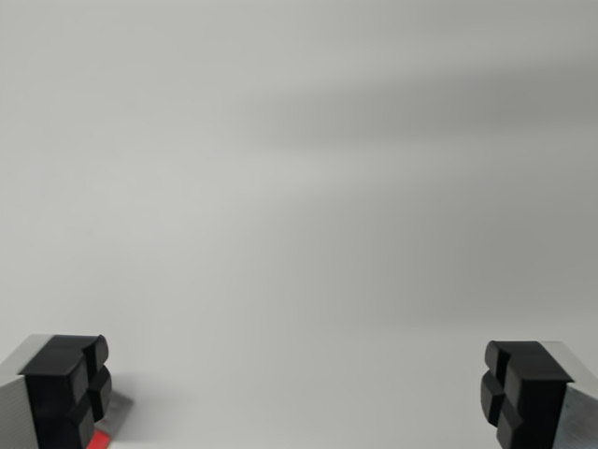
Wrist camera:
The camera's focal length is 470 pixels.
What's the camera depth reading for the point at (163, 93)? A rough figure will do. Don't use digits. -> Forty-two centimetres
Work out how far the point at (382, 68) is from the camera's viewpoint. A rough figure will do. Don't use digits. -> Forty-two centimetres
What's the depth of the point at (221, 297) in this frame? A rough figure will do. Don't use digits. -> Forty-six centimetres
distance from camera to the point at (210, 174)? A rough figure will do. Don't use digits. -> Forty-four centimetres
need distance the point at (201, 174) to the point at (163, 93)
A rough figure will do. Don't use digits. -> Eight centimetres
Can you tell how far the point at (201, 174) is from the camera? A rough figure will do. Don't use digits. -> Forty-four centimetres
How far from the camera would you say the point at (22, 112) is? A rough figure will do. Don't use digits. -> Forty-three centimetres
